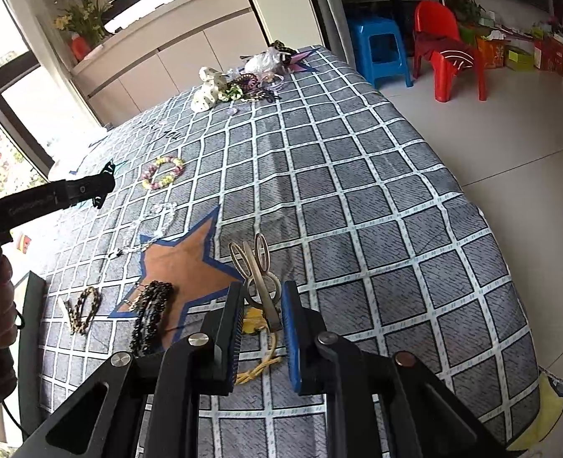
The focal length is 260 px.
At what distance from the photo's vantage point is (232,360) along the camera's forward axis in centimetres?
6.8

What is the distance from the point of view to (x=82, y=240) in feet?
1.008

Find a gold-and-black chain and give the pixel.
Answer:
(84, 308)

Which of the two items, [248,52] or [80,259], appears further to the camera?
[248,52]

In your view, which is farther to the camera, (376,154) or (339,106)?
(339,106)

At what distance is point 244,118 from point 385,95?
129.6 cm

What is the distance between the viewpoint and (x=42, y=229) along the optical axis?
15.77 inches

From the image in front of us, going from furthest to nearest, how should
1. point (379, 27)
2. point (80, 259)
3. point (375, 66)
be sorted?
point (375, 66) > point (379, 27) > point (80, 259)

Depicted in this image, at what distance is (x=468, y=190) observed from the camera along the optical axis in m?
0.803

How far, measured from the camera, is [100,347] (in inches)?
7.56

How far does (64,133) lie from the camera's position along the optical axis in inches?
42.85

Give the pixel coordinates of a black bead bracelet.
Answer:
(151, 314)

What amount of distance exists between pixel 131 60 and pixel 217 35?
0.516 metres

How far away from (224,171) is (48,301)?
33.7 centimetres

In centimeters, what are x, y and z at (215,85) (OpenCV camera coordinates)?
(-11.5, -25.6, 39.9)

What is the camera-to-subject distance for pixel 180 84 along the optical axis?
124.1 cm

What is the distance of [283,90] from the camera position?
39.2cm

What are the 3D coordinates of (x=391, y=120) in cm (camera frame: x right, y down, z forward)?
(13.1, -12.6, 26.5)

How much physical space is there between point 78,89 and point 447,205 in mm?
1798

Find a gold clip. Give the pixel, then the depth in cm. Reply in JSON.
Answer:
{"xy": [259, 270], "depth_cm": 13.5}
